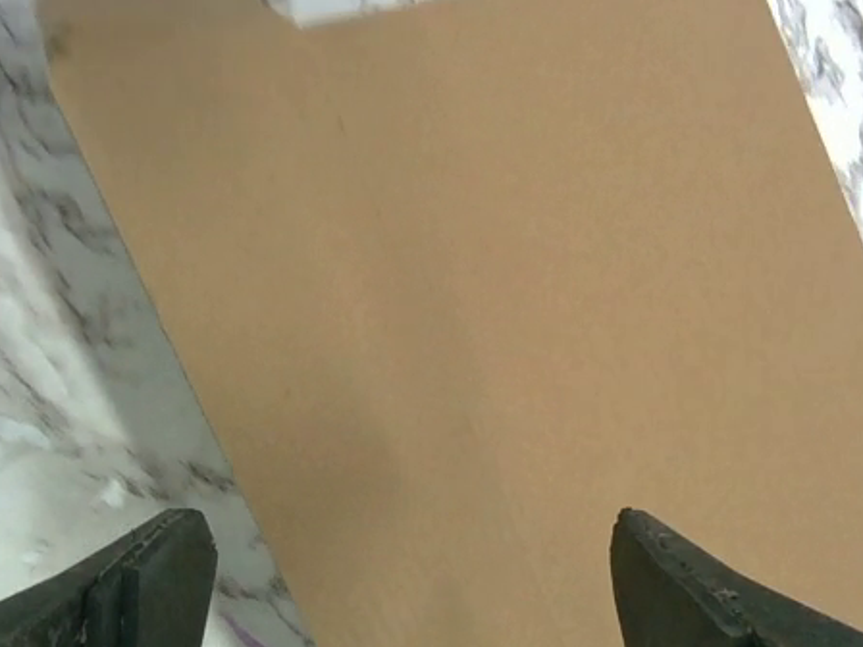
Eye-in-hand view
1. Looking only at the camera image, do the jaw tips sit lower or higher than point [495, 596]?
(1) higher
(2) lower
1
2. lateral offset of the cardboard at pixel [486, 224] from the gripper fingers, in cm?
right: 1.9cm
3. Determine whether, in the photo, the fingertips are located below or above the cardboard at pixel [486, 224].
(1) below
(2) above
1
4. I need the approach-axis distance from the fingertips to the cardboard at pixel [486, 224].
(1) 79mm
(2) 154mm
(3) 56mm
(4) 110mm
4
